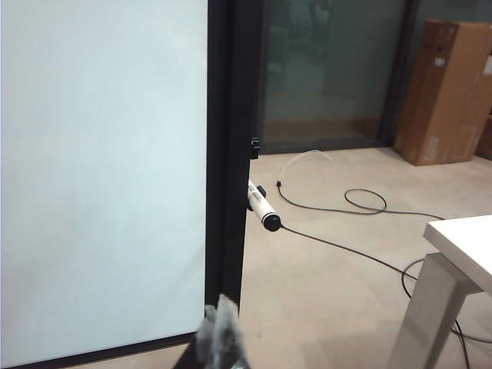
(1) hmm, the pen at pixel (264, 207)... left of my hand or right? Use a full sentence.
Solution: Aligning the TCP with the pen at pixel (264, 207) requires a shift to the right.
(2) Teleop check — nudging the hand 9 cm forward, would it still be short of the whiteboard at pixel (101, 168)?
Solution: yep
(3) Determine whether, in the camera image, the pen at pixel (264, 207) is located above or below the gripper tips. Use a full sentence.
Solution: In the camera image, the pen at pixel (264, 207) is above the gripper tips.
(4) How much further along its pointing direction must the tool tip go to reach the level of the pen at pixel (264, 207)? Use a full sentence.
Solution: Looking down the gripper's axis, the fingertips are behind the pen at pixel (264, 207) by 18.0 cm.
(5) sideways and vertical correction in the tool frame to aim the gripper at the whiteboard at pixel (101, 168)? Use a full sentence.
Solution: It's 11.4 cm to the left and 5.5 cm down in the gripper's frame.
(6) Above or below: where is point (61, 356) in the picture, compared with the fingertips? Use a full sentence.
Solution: Point (61, 356) appears below the fingertips in the picture.
